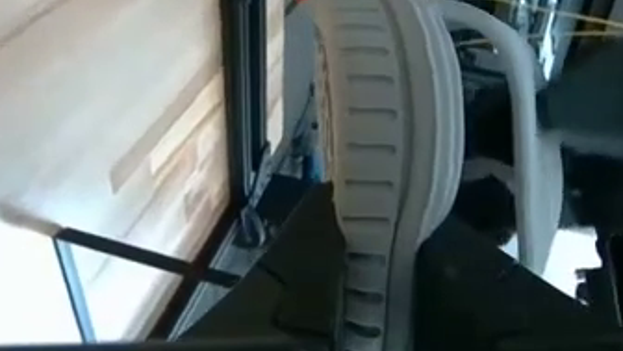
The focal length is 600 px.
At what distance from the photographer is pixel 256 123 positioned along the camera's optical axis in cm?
70.3

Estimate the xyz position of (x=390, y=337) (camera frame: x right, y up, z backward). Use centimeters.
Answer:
(1.1, -2.3, -8.9)

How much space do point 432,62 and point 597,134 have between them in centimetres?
10.7

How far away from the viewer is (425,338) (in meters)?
0.085

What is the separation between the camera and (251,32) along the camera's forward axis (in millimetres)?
619

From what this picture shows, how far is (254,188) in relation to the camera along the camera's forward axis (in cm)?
73.2

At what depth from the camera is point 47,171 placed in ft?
1.239

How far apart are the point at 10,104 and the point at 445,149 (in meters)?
0.308

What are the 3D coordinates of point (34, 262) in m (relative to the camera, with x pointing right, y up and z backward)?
(-0.173, -0.053, -0.388)

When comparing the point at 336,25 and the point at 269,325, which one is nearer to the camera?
the point at 269,325

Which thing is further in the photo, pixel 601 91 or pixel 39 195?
pixel 39 195

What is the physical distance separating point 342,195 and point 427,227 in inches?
0.50

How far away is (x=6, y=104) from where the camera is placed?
326 mm

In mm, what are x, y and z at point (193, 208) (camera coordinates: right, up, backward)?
(-119, -32, -622)

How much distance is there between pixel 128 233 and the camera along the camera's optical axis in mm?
502

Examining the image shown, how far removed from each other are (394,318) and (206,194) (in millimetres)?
571

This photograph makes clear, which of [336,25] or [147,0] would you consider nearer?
[336,25]

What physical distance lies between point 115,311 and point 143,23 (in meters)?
0.237

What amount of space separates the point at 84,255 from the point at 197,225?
20.5 centimetres

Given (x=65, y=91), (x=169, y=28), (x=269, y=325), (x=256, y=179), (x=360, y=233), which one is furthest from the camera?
(x=256, y=179)

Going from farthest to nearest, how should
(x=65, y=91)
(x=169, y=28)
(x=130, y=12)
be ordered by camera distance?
(x=169, y=28) → (x=130, y=12) → (x=65, y=91)

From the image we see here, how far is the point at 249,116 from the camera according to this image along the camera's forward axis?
0.668 meters

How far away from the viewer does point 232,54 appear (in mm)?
601
